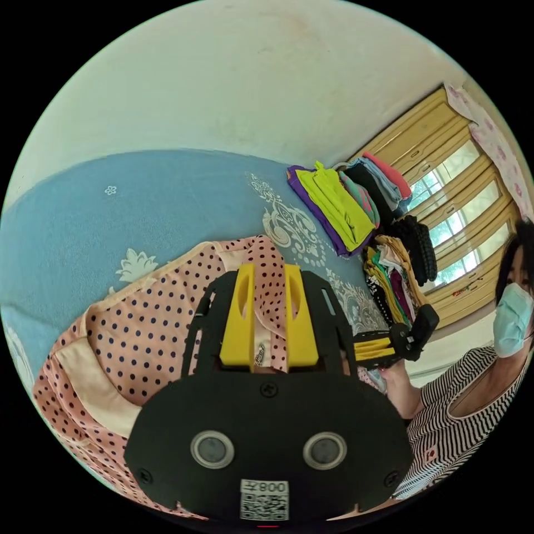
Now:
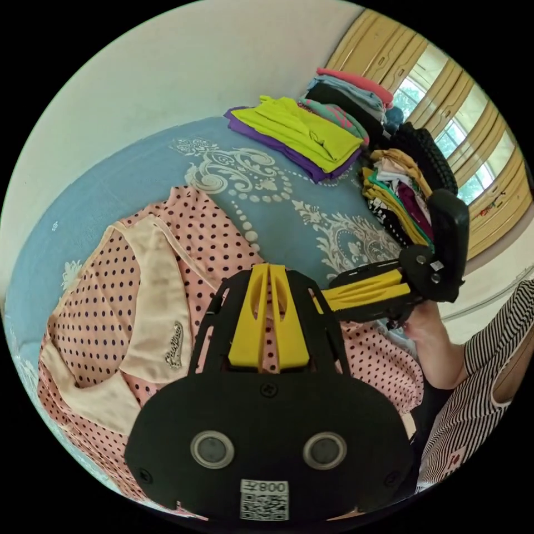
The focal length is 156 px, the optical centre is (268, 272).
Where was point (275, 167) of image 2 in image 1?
[316, 235]
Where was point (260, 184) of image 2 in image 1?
[309, 248]
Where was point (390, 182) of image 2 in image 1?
[387, 267]
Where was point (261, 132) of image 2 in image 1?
[312, 199]
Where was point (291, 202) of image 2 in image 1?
[325, 269]
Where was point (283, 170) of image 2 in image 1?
[321, 239]
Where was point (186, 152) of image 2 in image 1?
[259, 194]
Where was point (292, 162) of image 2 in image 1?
[327, 234]
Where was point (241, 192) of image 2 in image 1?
[299, 252]
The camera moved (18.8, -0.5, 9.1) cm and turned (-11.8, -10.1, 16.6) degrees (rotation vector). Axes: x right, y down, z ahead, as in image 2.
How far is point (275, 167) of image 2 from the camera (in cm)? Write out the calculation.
Match in image 1: (316, 235)
Lens distortion: too large to triangulate
Depth by eye: about 38.5 cm
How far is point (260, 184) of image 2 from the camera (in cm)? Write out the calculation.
Match in image 1: (309, 248)
Lens distortion: too large to triangulate
Depth by eye: about 33.7 cm
